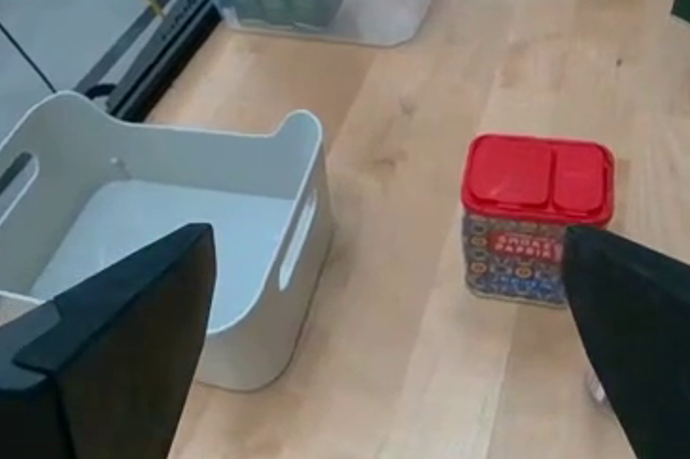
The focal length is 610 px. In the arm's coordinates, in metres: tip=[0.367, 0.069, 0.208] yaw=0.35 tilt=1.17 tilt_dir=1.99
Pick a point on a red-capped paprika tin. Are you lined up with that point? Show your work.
Red-capped paprika tin: pixel (537, 178)
Going straight down, the gripper lands: below the picture
Offset right in the picture ≈ 0.065 m
Offset up in the picture ≈ 0.128 m
Picture right, in the arm's axes = (cos(yaw), sin(yaw)) = (cos(0.35), sin(0.35)) = (0.939, 0.343)
Picture up, in the arm's axes = (-sin(yaw), cos(yaw)) = (-0.343, 0.939)
Move = offset right × picture right + offset up × picture up = 0.065 × (0.939, 0.343) + 0.128 × (-0.343, 0.939) = (0.017, 0.142) m
Target = tip + move = (0.367, 0.069) + (0.017, 0.142) = (0.384, 0.211) m
Distance to move = √(0.017² + 0.142²) = 0.143 m
Lined up (within 0.02 m)? 0.143 ≥ 0.02, so no
